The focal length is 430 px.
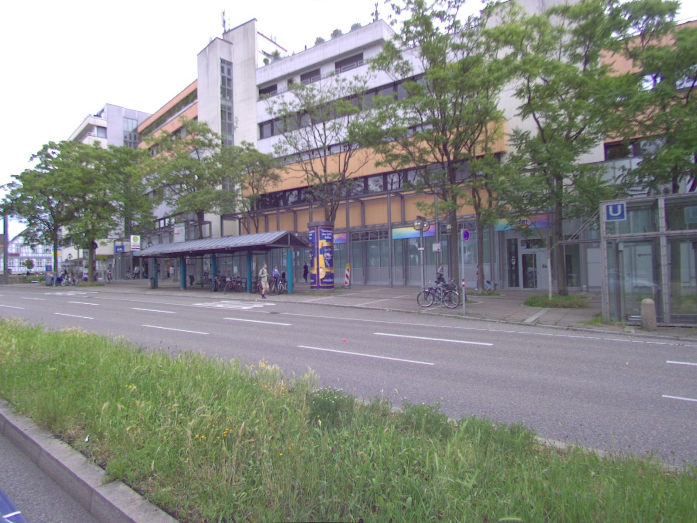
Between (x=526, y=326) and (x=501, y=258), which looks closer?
(x=526, y=326)

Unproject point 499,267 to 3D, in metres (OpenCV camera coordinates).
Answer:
(9.65, 0.40, 28.67)

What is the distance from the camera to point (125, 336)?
1017 centimetres

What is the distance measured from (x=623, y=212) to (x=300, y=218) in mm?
27214

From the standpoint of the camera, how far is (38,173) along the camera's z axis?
39477 mm

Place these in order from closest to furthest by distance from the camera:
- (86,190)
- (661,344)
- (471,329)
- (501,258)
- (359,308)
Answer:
(661,344) → (471,329) → (359,308) → (501,258) → (86,190)

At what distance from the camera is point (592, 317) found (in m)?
14.6

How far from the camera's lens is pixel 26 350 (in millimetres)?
5927

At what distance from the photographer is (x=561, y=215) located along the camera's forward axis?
72.7 feet

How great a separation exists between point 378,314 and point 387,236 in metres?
16.1

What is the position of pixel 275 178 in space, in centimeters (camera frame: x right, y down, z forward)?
(-548, -600, 3212)

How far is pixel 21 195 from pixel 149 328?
104 ft

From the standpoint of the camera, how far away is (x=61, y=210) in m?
41.5

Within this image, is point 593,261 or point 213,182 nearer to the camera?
point 593,261

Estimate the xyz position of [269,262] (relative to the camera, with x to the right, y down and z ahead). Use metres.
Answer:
(-7.18, 0.05, 38.94)

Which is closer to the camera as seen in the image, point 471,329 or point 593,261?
point 471,329

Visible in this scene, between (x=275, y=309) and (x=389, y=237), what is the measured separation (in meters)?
12.7

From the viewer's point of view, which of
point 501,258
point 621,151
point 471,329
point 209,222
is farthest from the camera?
point 209,222

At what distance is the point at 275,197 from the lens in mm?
43006

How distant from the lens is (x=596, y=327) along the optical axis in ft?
41.0

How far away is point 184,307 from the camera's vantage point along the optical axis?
67.6 ft

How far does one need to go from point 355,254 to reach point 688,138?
74.7ft

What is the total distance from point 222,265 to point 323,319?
25.4 meters
